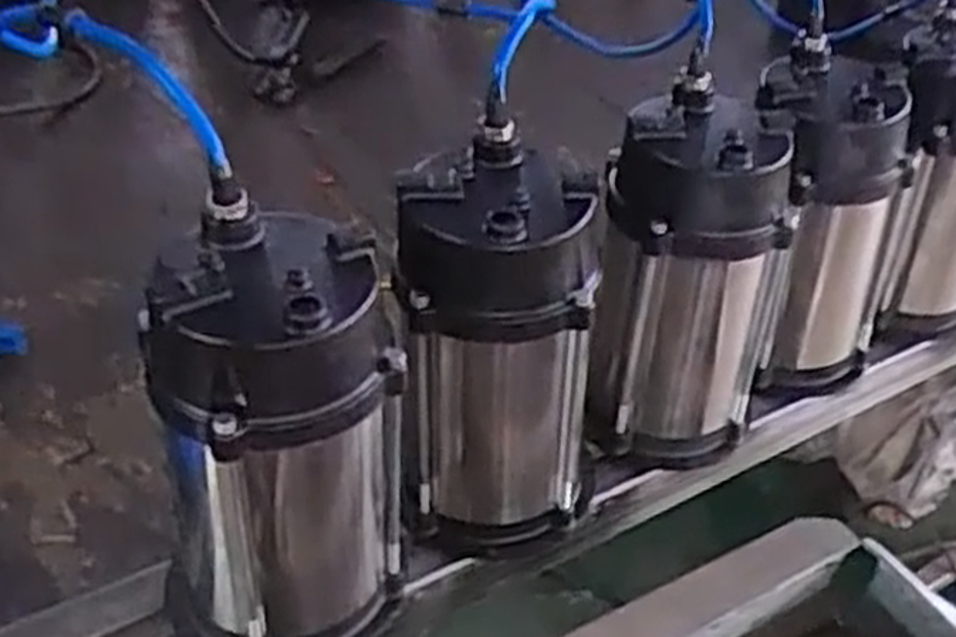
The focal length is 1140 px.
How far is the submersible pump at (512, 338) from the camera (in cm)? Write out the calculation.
Opposite edges: (498, 129), (498, 544)
Real span ≈ 26.2 cm
Span in pixels = 544 − 129 = 415 px
Depth = focal length × real span / span in pixels = 1140 × 26.2 / 415 = 72.0 cm
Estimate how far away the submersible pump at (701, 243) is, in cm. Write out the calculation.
Opposite edges: (708, 72), (675, 461)
Real span ≈ 28.0 cm
Span in pixels = √((708 − 675)² + (461 − 72)²) = 390 px
Depth = focal length × real span / span in pixels = 1140 × 28.0 / 390 = 81.8 cm
